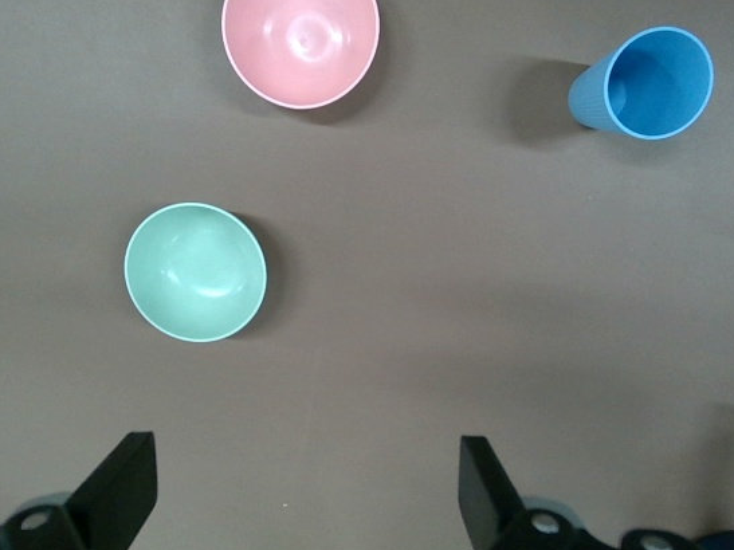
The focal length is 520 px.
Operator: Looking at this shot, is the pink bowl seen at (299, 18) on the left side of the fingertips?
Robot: Yep.
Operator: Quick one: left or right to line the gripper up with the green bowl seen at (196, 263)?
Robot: Left.
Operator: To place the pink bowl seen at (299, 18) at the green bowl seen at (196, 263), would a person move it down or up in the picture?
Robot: Down.
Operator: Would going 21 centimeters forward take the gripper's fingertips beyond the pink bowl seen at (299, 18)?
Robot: Nope.
